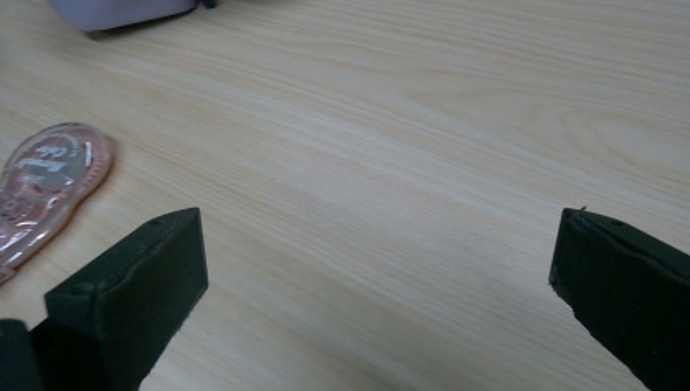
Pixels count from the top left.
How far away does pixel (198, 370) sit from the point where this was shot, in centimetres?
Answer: 13.7 cm.
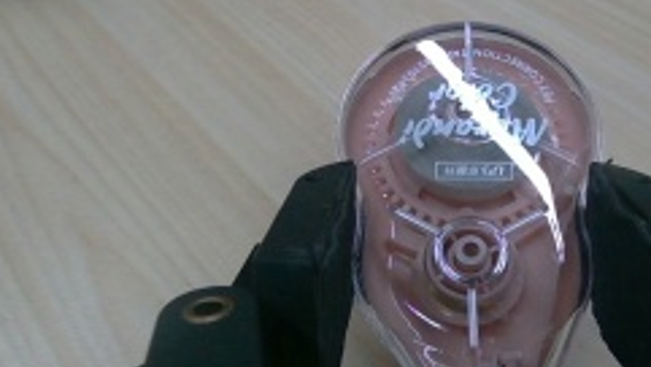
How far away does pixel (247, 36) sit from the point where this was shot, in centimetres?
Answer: 18.5 cm.
